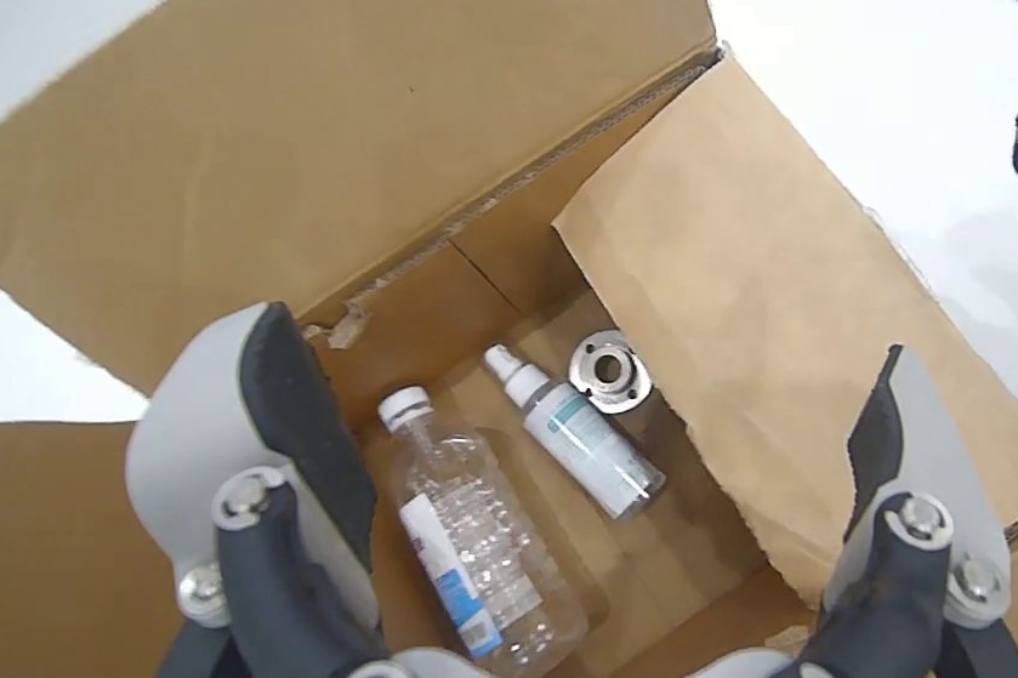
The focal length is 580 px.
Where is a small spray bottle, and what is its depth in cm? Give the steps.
Location: (576, 434)
Endpoints: (489, 348), (646, 505)
Size in the image = √((646 − 489)² + (505 − 348)²) = 222 px
Actual size ≈ 14.6 cm
Distance from the camera = focal length × actual size ÷ size in the image = 580 × 14.6 ÷ 222 = 38.1 cm
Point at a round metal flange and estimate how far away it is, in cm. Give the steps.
Location: (609, 369)
Endpoints: (584, 338), (629, 410)
Size in the image = √((629 − 584)² + (410 − 338)²) = 85 px
Actual size ≈ 5.7 cm
Distance from the camera = focal length × actual size ÷ size in the image = 580 × 5.7 ÷ 85 = 38.9 cm
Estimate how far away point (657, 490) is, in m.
0.376
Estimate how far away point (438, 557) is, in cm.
33.8
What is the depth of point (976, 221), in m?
0.401
